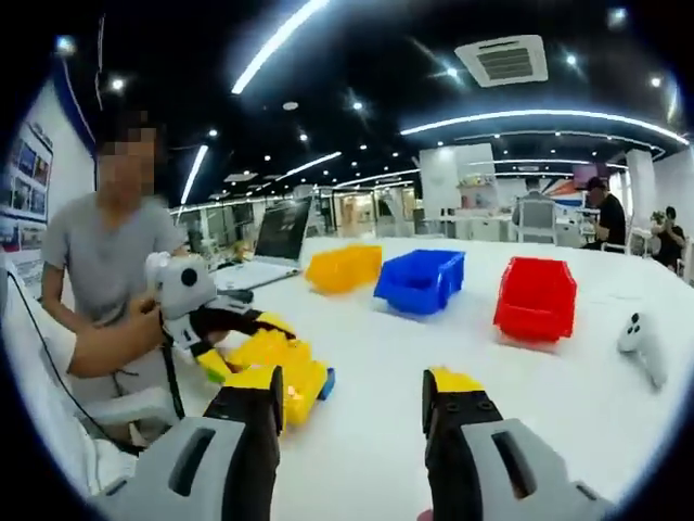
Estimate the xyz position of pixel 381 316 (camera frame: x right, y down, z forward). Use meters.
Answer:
(0.048, 0.087, 0.365)

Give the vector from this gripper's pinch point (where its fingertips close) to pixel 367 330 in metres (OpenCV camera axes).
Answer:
(0.011, 0.044, 0.198)

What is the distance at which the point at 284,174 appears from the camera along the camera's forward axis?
16.806ft

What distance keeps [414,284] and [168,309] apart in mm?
432

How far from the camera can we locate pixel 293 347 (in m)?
0.209

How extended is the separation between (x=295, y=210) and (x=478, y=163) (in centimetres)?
387.6

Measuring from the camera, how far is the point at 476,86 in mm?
2091

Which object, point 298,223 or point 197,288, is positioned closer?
point 197,288

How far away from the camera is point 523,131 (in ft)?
10.318

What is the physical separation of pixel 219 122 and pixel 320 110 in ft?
5.338

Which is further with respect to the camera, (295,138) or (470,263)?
(295,138)

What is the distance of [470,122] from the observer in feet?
10.833

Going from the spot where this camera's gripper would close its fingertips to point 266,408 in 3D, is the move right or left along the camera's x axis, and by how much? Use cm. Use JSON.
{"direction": "left", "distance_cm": 4.2}

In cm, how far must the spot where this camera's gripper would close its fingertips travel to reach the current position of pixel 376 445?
8.7

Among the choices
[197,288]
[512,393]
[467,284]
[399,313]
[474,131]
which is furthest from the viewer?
[474,131]

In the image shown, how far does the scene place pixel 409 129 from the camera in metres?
3.740

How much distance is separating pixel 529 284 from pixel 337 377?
35.0 cm

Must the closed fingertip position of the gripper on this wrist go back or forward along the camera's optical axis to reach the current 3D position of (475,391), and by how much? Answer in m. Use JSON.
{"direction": "back", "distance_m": 0.053}

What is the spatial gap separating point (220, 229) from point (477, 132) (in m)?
6.215

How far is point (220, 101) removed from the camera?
2.140 metres

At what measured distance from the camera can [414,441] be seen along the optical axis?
13.4cm

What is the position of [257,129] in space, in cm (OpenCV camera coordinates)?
(-162.1, -229.5, 321.4)

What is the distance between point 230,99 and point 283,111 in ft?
2.933

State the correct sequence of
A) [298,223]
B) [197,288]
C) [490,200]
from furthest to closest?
[490,200] > [298,223] > [197,288]

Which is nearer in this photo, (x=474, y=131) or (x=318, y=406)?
(x=318, y=406)

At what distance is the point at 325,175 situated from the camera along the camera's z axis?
522.1 centimetres

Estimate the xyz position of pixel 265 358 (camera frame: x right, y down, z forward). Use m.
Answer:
(-0.076, 0.084, 0.178)
